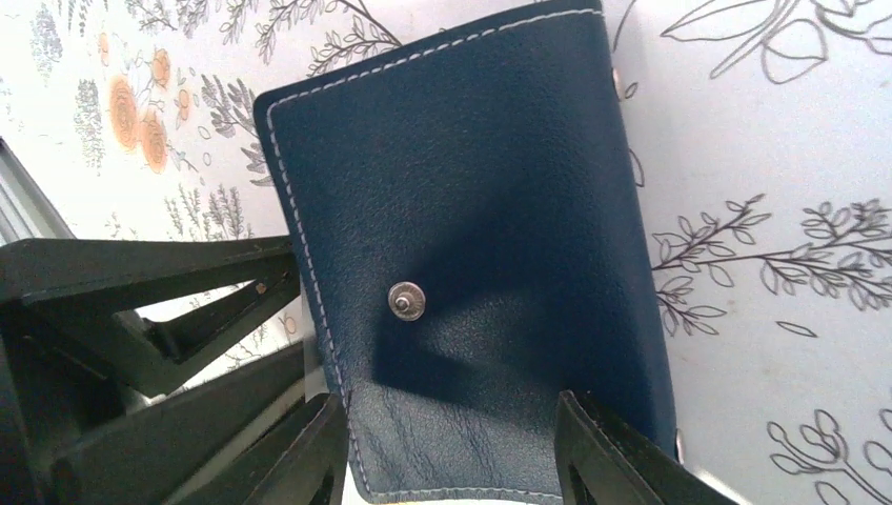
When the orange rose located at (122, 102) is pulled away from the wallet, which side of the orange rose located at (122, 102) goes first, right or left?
left
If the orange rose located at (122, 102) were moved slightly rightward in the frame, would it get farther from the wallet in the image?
no
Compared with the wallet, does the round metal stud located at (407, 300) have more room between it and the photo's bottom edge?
no
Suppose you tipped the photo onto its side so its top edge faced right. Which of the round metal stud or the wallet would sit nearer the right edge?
the wallet
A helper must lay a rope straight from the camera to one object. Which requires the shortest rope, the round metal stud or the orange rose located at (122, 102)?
the round metal stud
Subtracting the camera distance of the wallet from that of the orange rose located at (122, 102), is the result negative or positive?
positive
